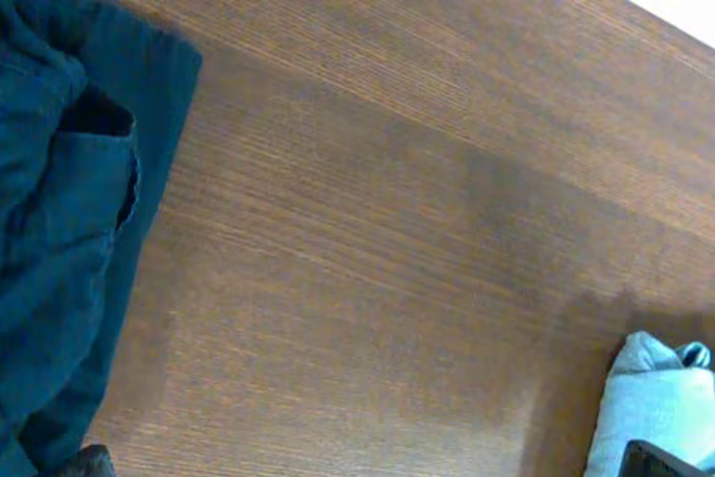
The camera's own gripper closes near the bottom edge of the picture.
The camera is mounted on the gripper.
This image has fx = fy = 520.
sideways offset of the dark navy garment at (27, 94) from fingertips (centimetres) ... left 12
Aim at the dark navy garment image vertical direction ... up
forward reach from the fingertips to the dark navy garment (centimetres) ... 12
